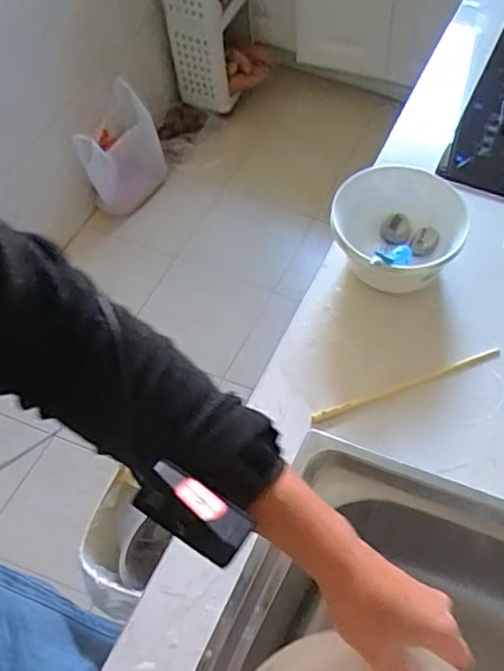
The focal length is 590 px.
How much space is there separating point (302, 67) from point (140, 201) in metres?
0.681

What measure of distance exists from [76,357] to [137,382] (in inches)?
1.43

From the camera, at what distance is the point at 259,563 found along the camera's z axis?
548mm

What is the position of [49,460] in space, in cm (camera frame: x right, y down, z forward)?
(-45.0, 30.6, 142.9)

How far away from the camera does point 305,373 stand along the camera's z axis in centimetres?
67.1

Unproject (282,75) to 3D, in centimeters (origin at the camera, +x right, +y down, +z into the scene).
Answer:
(12.3, -77.4, 200.9)

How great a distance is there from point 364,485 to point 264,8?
1.736m

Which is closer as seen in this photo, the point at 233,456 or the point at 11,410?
the point at 233,456

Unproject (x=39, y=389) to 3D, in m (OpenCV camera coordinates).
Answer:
(-0.124, 0.038, 0.384)

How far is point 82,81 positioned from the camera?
1.637 m

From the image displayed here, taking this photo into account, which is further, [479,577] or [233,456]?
[479,577]

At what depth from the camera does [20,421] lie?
1441mm

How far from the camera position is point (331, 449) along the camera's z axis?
614 mm

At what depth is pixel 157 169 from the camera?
182.3 cm

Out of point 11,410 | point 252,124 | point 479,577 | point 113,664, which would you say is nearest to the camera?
point 113,664

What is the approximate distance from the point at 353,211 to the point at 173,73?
1.359m

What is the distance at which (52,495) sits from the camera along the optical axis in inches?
55.27

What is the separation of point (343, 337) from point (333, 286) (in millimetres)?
70

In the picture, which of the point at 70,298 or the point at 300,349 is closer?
the point at 70,298

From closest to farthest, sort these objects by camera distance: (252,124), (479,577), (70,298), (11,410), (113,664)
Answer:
1. (70,298)
2. (113,664)
3. (479,577)
4. (11,410)
5. (252,124)

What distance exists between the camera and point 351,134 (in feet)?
6.306

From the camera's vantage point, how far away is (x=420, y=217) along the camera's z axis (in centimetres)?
74.1

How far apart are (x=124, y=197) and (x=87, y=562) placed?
126.3 centimetres
